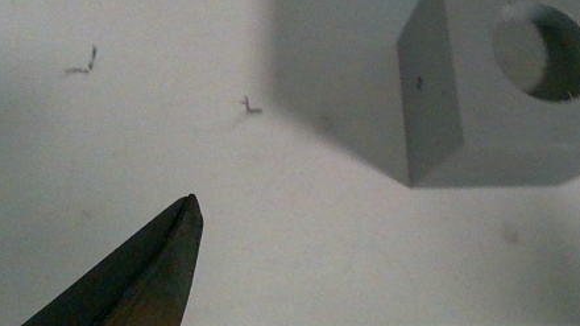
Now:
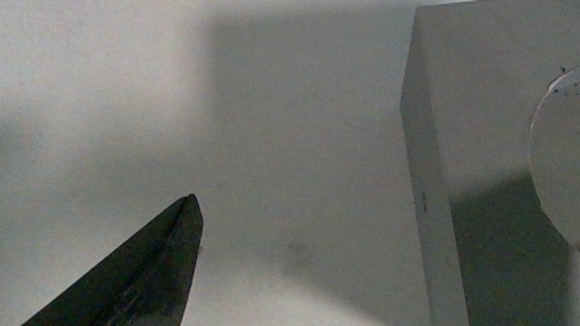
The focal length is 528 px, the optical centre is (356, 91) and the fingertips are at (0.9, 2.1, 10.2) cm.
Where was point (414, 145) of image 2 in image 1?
[413, 55]
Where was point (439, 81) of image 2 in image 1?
out of view
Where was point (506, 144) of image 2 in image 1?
[481, 32]
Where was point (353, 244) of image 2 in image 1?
[361, 120]
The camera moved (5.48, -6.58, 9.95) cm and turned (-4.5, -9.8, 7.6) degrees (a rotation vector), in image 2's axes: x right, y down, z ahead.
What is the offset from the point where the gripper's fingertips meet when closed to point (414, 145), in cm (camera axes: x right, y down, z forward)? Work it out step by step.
In image 1: (413, 55)
Lens distortion: small
Corrected for the turn = (413, 55) rotated by (4.5, 9.8, -7.6) degrees = (499, -3)
Disparity in y = -3 − 145 = -148 px
Pixels from centre = -3 − 91 = -94 px
Depth = (focal length × move down − pixels from centre × move ahead) ÷ disparity = (528 × (-6.58) − (-94) × 9.95) ÷ (-148) = (-3474.24 − (-935.3)) ÷ (-148) = -2538.94 ÷ (-148) = 17.2 cm
Right of the camera = (x − centre x) × depth ÷ focal length = (414 − 356) × 17.2 ÷ 528 = 1.9 cm
Down from the camera = (y − centre y) × depth ÷ focal length = (145 − 91) × 17.2 ÷ 528 = 1.8 cm
Offset = (right, down, depth) − fingertips = (1.9, 1.8, 17.2) − (0.9, 2.1, 10.2) = (1.0, -0.3, 7.0) cm
If I closed now, would that point be between the fingertips? no
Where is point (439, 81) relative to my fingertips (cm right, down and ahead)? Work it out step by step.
In image 1: out of view, so can't triangulate
Depth by eye ≈ 12.4 cm
Right of the camera = (x − centre x) × depth ÷ focal length = (439 − 356) × 12.4 ÷ 528 = 1.9 cm
Down from the camera = (y − centre y) × depth ÷ focal length = (81 − 91) × 12.4 ÷ 528 = -0.2 cm
Offset = (right, down, depth) − fingertips = (1.9, -0.2, 12.4) − (0.9, 2.1, 10.2) = (1.0, -2.3, 2.2) cm
If I closed now, would that point be between the fingertips? no
